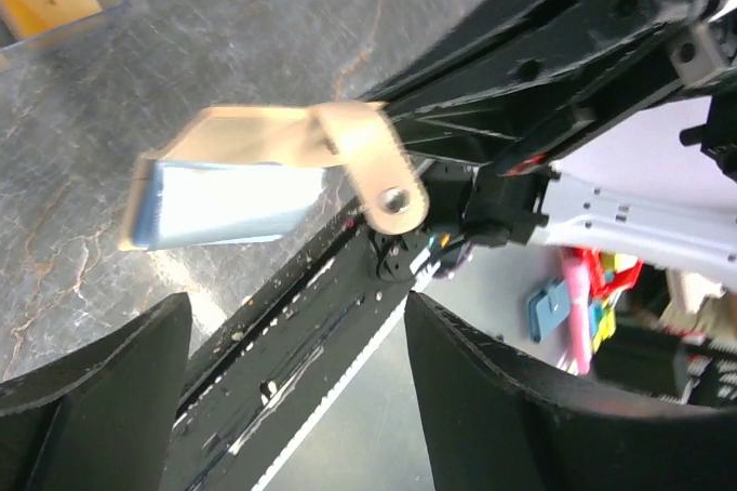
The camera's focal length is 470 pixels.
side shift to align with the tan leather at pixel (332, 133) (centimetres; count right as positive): +1.3
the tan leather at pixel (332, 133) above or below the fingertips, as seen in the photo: above
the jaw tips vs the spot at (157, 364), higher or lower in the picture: higher
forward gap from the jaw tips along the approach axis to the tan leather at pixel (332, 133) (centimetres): 5.7
